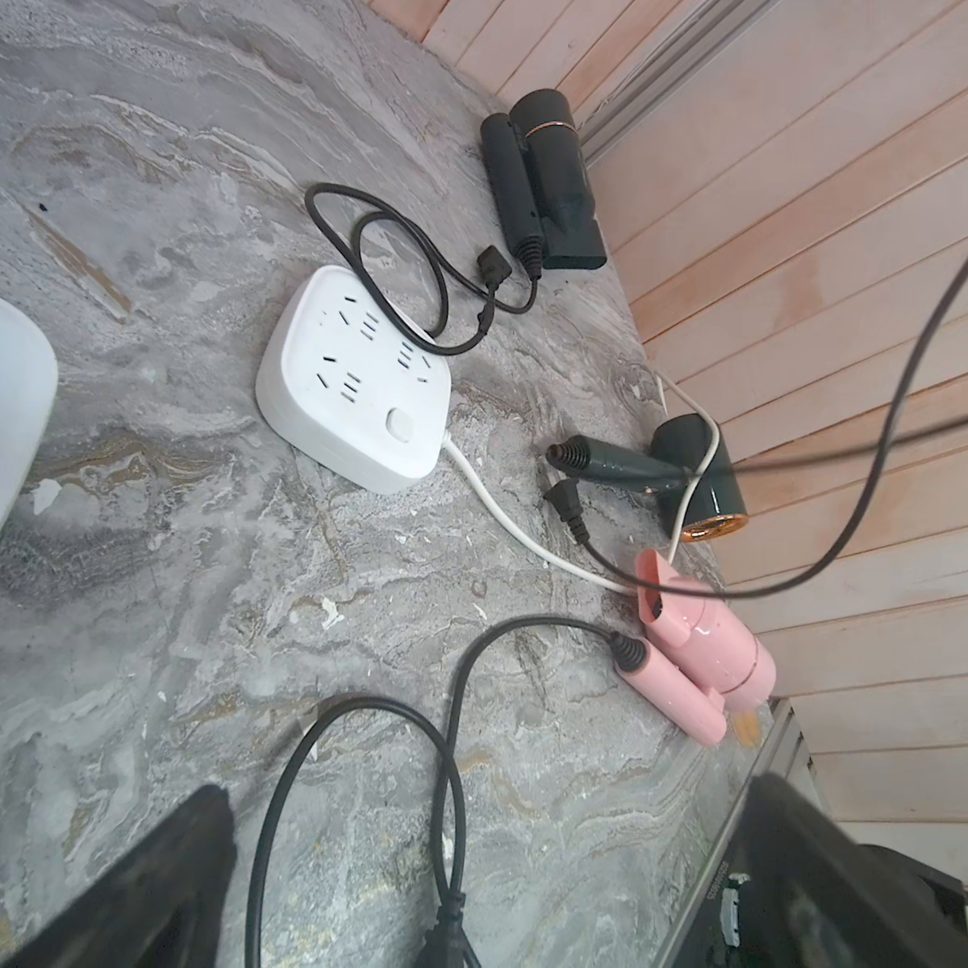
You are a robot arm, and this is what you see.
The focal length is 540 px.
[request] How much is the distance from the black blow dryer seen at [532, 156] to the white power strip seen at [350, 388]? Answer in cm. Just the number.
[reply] 35.4
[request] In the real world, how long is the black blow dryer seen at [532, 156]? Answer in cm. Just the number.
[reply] 15.8
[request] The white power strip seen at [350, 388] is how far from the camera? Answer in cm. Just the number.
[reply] 26.5
